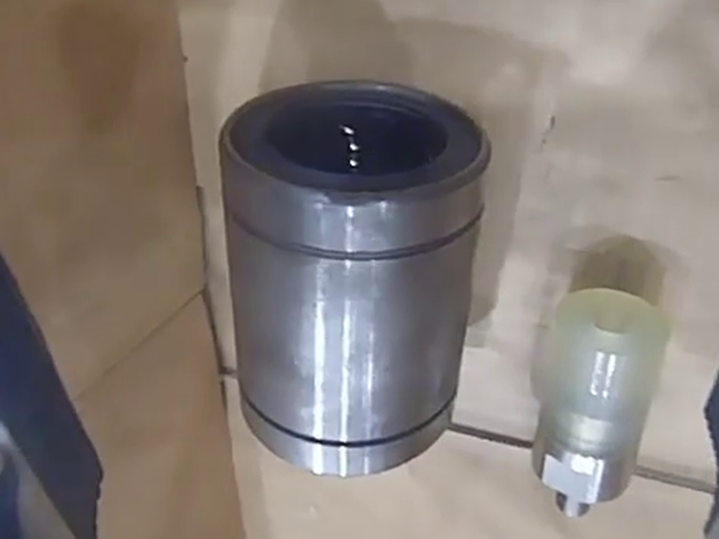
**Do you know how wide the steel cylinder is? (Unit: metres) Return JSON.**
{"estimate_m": 0.045}

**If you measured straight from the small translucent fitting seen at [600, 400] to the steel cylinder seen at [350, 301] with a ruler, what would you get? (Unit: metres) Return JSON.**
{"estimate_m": 0.069}

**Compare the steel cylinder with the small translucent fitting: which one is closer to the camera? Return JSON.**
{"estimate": "steel cylinder"}

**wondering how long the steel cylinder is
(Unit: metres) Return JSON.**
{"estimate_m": 0.078}

